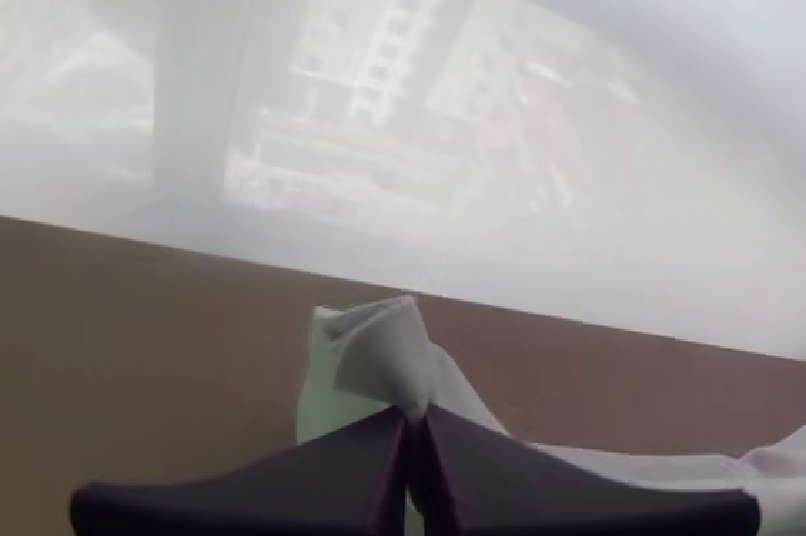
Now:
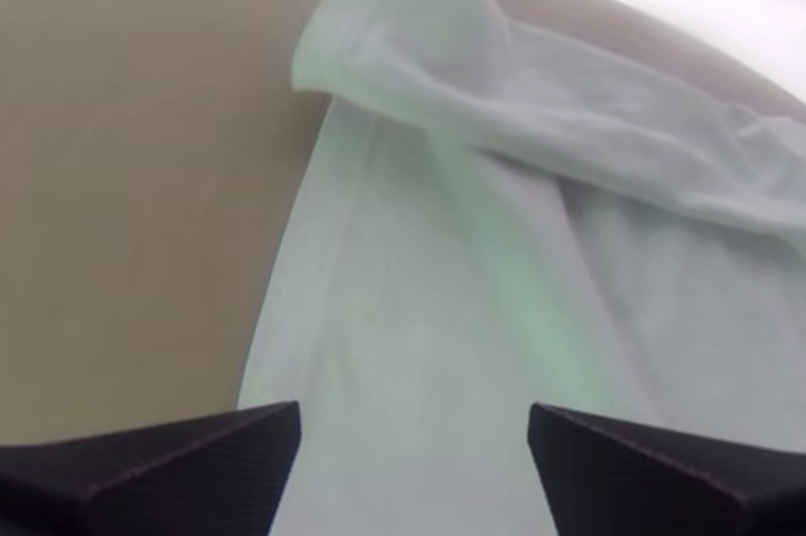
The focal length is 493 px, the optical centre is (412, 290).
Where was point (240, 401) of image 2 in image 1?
out of view
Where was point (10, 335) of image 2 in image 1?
out of view
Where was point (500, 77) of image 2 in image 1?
out of view
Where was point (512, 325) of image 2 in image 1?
out of view
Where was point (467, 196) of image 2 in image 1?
out of view
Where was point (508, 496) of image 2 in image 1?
out of view
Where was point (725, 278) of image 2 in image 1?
out of view
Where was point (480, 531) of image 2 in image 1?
out of view
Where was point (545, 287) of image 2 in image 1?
out of view
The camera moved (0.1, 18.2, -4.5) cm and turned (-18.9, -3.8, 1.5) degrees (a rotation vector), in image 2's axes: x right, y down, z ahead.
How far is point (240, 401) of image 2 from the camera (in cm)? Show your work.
Match in image 1: out of view, so can't triangulate
Depth by eye ≈ 17.8 cm
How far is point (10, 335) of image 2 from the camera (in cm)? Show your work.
Match in image 1: out of view, so can't triangulate
Depth by eye ≈ 15.6 cm
